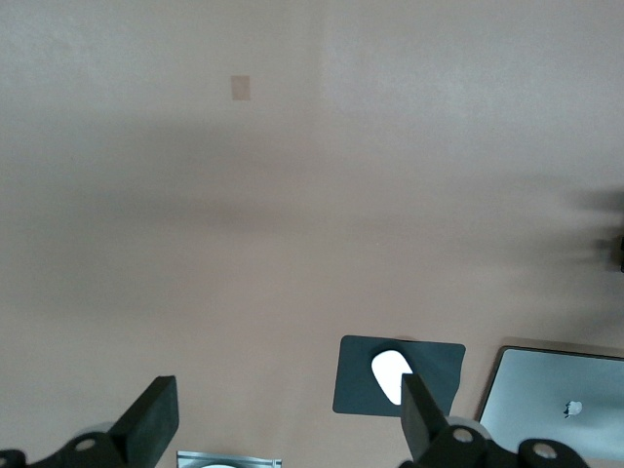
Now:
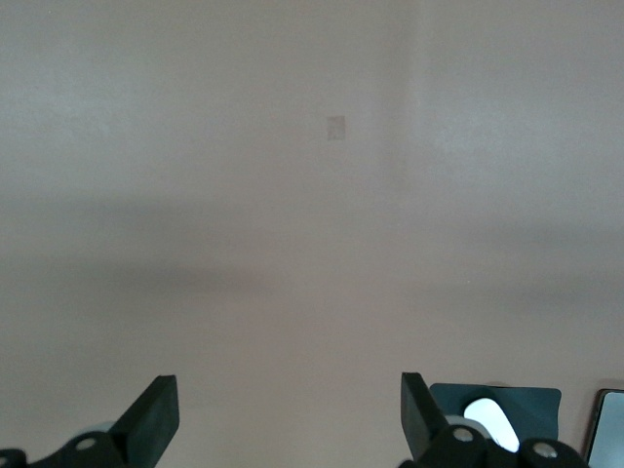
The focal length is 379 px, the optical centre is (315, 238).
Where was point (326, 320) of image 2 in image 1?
[241, 275]
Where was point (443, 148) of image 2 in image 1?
[351, 111]
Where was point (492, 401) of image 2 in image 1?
[399, 353]
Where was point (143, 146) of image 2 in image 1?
[51, 104]
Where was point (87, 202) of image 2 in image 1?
[3, 158]
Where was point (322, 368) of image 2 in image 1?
[240, 318]
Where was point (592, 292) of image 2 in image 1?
[499, 258]
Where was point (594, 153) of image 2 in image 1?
[508, 120]
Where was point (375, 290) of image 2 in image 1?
[287, 249]
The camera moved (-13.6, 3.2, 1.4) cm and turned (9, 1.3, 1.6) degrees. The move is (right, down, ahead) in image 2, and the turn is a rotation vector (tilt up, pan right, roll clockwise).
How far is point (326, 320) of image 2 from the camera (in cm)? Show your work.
In image 1: (241, 275)
Lens distortion: small
Without the rotation = (241, 275) rotated by (-9, -1.3, -1.6) degrees = (232, 339)
Parallax in x = 232 - 326 = -94 px
Pixels from centre = 232 - 315 = -83 px
Depth = (focal length × move right - pixels from centre × move ahead) / parallax = (379 × (-13.6) - (-83) × 1.4) / (-94) = (-5154.4 - (-116.2)) / (-94) = -5038.2 / (-94) = 53.6 cm
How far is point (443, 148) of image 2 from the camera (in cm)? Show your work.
In image 1: (351, 111)
Lens distortion: small
Without the rotation = (351, 111) rotated by (-9, -1.3, -1.6) degrees = (338, 174)
Parallax in x = 338 - 443 = -105 px
Pixels from centre = 338 - 315 = 23 px
Depth = (focal length × move right - pixels from centre × move ahead) / parallax = (379 × (-13.6) - 23 × 1.4) / (-105) = (-5154.4 - 32.2) / (-105) = -5186.6 / (-105) = 49.4 cm
